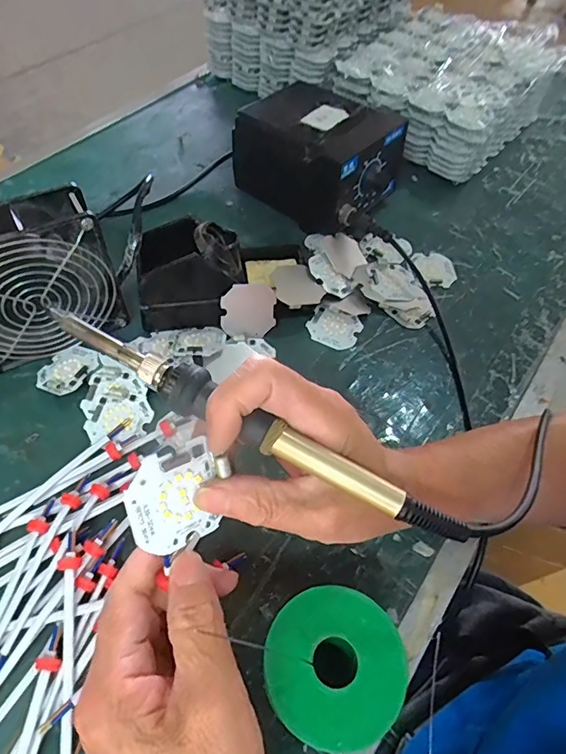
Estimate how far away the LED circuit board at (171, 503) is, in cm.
20.7
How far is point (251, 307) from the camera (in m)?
0.408
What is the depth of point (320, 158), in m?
0.453
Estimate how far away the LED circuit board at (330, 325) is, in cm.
43.2
